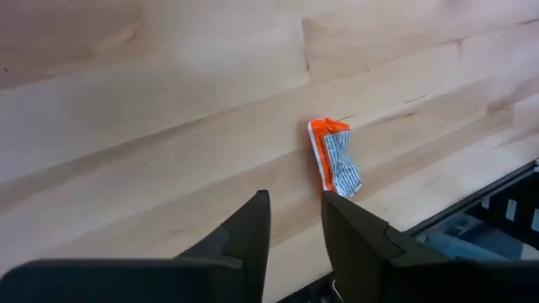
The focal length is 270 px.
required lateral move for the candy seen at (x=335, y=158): right
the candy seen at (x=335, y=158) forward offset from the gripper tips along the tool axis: 9.3 centimeters
